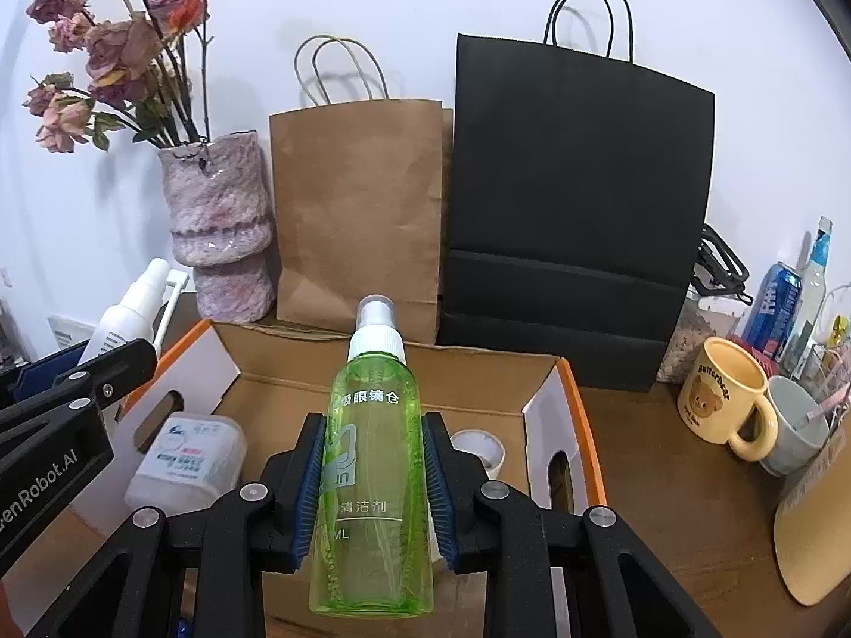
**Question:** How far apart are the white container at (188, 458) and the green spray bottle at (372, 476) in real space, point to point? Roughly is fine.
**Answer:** about 0.17 meters

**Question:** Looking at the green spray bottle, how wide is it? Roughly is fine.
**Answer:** about 0.03 meters

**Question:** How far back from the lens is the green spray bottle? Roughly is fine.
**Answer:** about 0.09 meters

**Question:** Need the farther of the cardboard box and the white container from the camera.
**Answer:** the cardboard box

